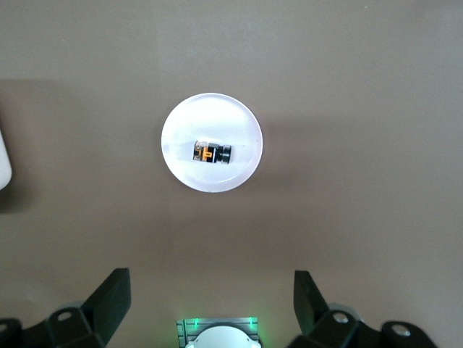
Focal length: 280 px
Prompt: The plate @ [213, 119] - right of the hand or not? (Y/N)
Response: N

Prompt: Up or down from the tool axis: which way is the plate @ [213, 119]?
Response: up

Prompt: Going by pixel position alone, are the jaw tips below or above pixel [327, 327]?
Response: above

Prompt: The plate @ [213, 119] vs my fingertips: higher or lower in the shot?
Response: higher

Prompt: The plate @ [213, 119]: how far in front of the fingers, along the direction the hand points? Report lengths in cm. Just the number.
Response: 36.3

